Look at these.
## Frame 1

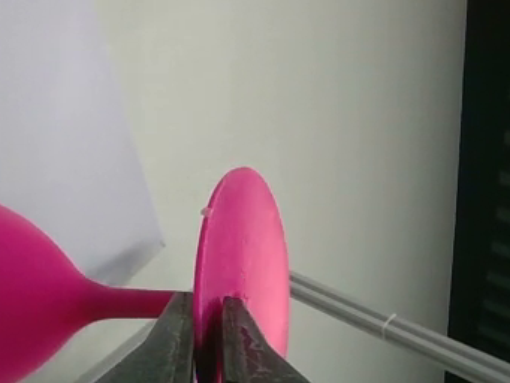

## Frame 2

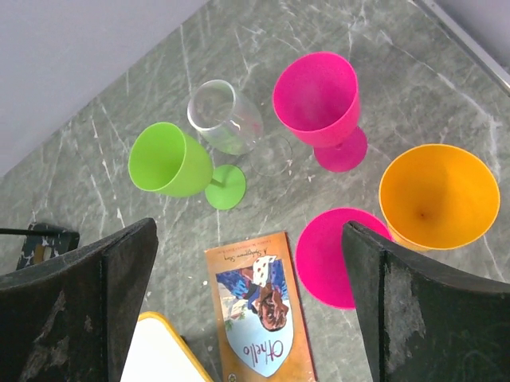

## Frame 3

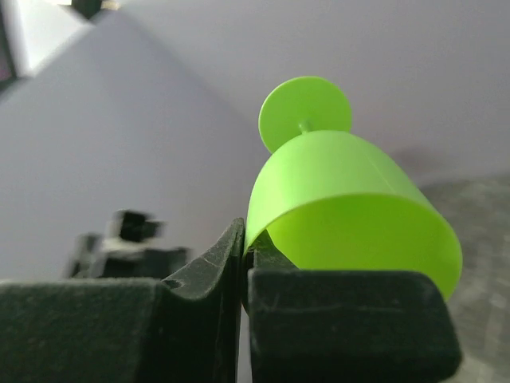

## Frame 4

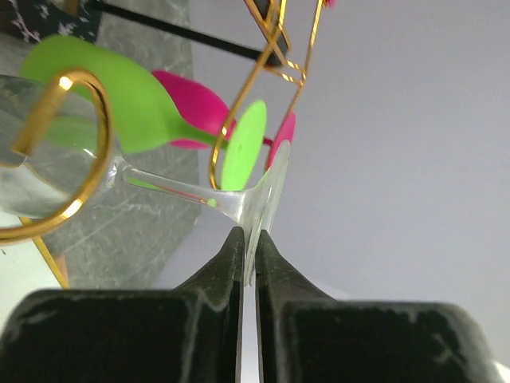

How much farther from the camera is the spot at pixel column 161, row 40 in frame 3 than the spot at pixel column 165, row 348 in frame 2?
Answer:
1.6 ft
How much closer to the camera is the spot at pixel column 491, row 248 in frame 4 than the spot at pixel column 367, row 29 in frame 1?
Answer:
2.2 ft
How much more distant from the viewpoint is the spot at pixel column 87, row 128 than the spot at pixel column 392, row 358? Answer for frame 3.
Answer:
2.3 ft
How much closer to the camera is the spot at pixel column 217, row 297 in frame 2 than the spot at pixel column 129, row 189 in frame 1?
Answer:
1.7 ft
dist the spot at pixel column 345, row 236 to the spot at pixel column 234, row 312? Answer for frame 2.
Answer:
1.1 ft
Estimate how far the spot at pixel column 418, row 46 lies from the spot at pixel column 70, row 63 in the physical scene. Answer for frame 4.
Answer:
1.6 ft
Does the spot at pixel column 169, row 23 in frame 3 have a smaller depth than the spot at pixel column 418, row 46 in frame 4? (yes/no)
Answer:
No
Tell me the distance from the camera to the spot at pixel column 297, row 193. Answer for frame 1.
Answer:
4.4 ft
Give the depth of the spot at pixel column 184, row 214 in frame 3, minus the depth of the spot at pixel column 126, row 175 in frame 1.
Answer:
-0.4 ft
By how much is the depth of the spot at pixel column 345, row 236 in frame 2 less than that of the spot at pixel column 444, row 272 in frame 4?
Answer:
2.1 ft
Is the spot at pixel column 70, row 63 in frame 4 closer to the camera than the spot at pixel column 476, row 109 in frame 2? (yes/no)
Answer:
Yes
